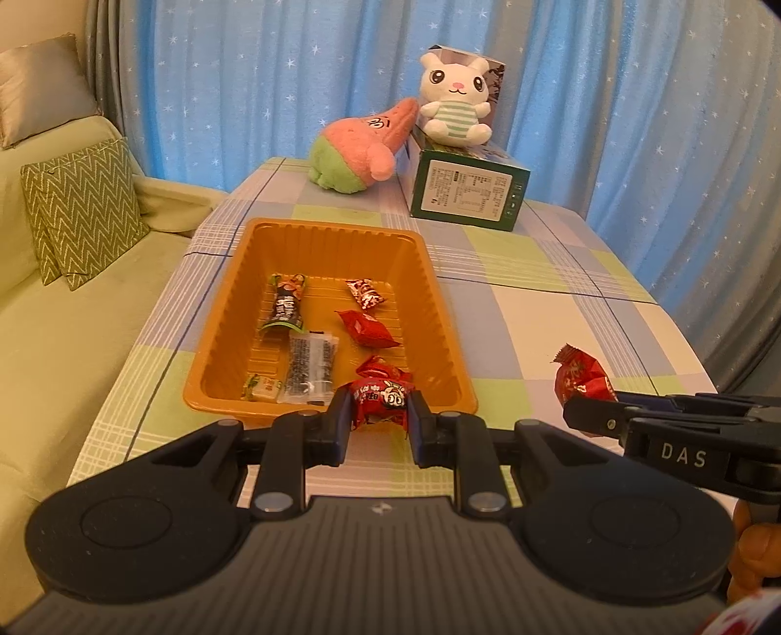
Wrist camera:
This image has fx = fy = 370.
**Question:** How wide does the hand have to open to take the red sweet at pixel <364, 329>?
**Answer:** 3.0 cm wide.

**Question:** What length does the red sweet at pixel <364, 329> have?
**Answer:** Probably 5.9 cm.

